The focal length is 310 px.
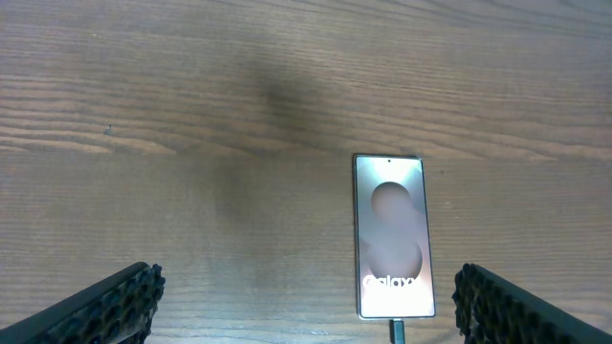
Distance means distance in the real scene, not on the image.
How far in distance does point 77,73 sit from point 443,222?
0.419 meters

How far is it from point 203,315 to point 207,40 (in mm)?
292

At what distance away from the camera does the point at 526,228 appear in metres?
0.349

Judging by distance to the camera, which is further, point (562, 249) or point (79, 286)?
point (562, 249)

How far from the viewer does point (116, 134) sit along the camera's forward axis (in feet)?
1.017

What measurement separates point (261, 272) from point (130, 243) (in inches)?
4.87

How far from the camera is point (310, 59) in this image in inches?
14.51

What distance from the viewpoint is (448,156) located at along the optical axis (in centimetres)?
36.0

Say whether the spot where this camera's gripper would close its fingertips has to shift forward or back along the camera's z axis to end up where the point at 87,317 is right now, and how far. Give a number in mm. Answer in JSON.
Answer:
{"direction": "back", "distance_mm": 27}

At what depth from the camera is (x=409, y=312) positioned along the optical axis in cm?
29.8

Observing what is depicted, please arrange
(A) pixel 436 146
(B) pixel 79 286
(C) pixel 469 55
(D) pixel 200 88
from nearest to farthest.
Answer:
(B) pixel 79 286 < (D) pixel 200 88 < (A) pixel 436 146 < (C) pixel 469 55

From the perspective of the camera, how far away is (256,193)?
31.5 cm

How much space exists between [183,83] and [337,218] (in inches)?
8.65

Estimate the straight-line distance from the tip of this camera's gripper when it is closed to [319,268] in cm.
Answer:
21.7

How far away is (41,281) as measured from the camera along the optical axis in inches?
10.45

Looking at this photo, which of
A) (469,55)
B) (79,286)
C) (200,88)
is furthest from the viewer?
(469,55)

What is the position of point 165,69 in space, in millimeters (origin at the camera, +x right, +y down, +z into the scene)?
(-156, -113, 338)

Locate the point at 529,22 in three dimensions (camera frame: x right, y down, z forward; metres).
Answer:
(0.318, -0.216, 0.443)

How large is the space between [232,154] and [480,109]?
306 mm

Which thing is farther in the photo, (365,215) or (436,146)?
(436,146)

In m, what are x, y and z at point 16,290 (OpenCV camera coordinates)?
(-0.247, 0.100, 0.261)

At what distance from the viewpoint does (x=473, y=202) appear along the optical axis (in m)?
0.349

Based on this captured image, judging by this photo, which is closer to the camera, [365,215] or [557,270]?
[365,215]

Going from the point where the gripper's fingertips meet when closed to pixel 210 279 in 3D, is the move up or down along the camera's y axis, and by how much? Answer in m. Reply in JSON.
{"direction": "down", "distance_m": 0.065}

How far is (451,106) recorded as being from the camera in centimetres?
38.0

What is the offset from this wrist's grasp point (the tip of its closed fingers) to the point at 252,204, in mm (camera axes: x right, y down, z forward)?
(-54, -1, 215)

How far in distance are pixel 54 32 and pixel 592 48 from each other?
0.697 metres
